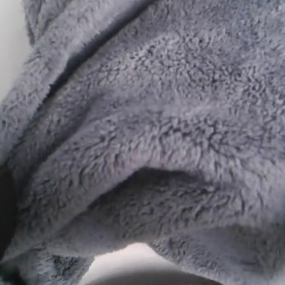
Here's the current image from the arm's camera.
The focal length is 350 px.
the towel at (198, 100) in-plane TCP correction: 1.2 centimetres right, 3.9 centimetres up
